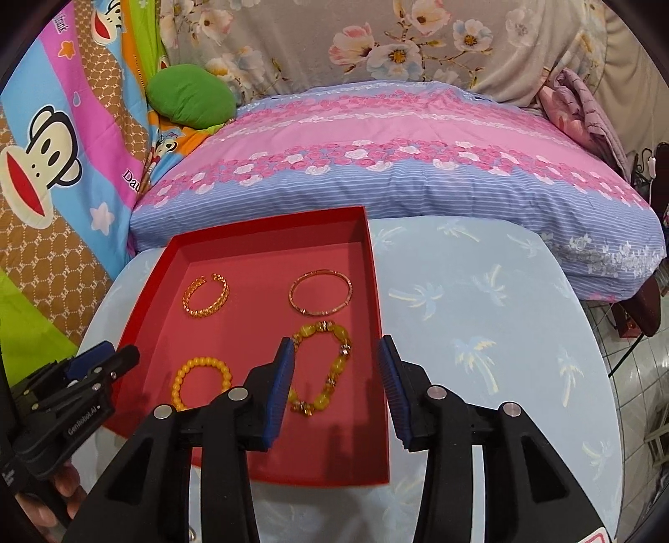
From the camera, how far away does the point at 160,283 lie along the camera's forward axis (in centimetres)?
25.0

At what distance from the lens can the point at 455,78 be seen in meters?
0.711

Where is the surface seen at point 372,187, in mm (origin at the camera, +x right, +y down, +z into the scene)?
(48, -123, 323)

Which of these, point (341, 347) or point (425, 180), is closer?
point (341, 347)

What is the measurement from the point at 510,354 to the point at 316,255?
8.58 inches

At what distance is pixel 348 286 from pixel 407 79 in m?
0.990

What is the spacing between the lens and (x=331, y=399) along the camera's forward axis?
0.589 feet

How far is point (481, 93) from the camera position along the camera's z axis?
708mm

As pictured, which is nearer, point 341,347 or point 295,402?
point 295,402

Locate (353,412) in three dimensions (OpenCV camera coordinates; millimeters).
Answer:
(13, 95, 171)

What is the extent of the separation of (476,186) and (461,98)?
2.265 ft

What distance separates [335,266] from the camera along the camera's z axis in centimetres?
26.8

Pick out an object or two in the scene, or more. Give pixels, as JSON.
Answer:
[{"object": "amber bead bracelet", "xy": [324, 366]}]

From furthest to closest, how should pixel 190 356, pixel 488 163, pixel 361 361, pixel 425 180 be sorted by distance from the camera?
pixel 488 163
pixel 425 180
pixel 190 356
pixel 361 361

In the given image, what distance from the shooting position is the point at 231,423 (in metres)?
0.063

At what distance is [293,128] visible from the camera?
0.524 meters

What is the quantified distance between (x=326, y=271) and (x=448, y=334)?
133 millimetres

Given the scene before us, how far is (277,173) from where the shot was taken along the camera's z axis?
1.204ft
